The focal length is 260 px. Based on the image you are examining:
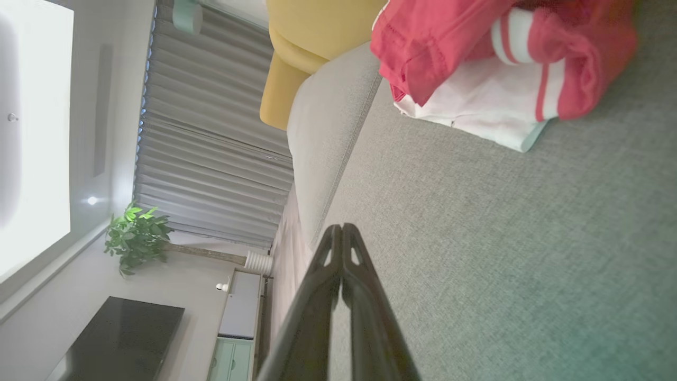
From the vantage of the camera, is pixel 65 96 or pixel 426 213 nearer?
pixel 426 213

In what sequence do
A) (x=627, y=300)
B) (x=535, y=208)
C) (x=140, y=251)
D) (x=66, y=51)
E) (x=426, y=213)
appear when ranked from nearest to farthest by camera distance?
(x=627, y=300)
(x=535, y=208)
(x=426, y=213)
(x=66, y=51)
(x=140, y=251)

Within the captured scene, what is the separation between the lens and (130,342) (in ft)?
7.152

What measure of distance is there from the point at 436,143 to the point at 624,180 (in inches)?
4.47

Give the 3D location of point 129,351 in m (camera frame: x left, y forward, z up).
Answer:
(1.760, 2.114, -1.172)

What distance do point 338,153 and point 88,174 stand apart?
373.5cm

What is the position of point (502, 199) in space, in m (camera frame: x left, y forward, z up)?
(-0.085, 0.135, 0.006)

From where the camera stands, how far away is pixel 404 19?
0.152 meters

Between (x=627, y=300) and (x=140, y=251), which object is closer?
(x=627, y=300)

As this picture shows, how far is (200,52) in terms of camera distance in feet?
9.863

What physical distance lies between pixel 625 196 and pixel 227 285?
330.3 centimetres

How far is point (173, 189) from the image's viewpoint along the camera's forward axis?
3.624 m

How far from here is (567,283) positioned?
0.102 metres

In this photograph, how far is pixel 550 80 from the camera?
114mm

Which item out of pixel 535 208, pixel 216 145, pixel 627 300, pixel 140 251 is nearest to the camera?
pixel 627 300

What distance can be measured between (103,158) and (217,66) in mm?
1806

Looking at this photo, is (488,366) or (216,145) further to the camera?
(216,145)

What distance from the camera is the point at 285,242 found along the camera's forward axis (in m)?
3.087

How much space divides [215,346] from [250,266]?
1.213 meters

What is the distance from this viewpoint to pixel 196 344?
2.482m

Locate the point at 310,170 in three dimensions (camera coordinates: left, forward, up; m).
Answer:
(0.082, 0.741, 0.119)

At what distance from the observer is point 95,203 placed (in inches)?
126.36

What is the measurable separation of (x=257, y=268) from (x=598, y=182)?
3.489m
